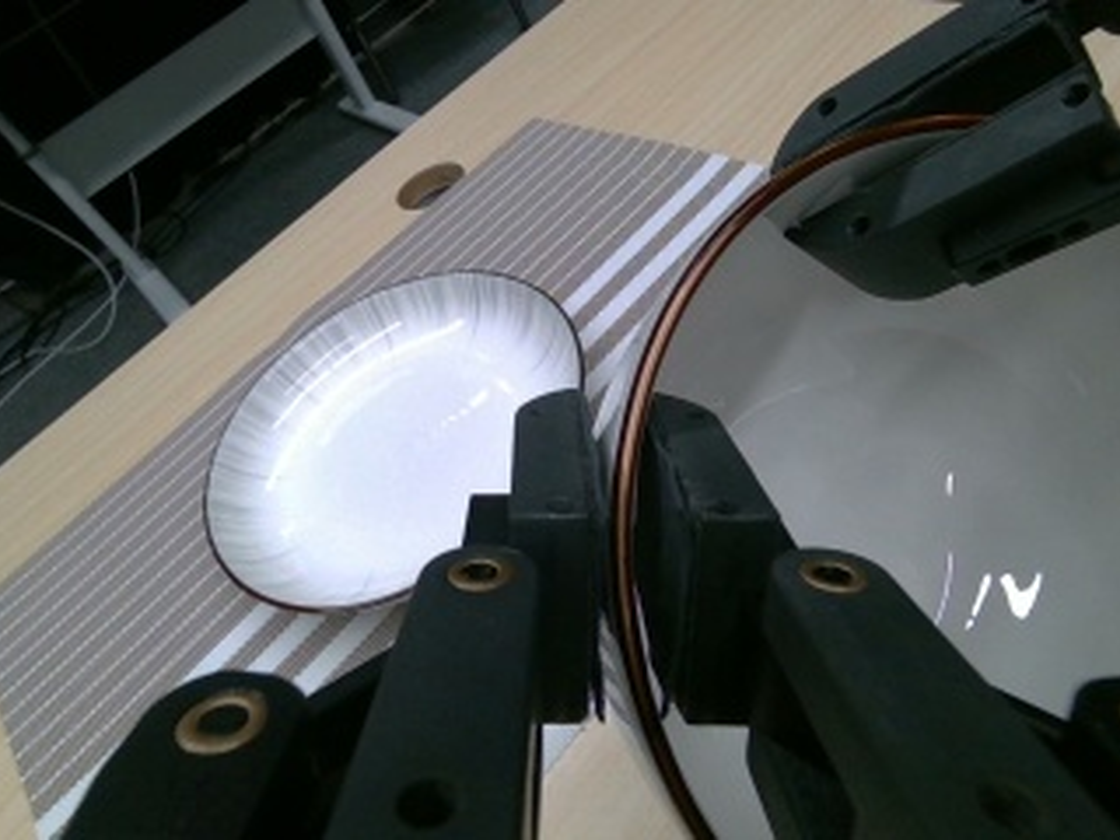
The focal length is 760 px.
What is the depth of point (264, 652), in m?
0.316
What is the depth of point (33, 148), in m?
1.619
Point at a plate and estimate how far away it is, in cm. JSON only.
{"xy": [369, 435], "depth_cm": 36.7}
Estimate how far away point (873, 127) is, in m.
0.108
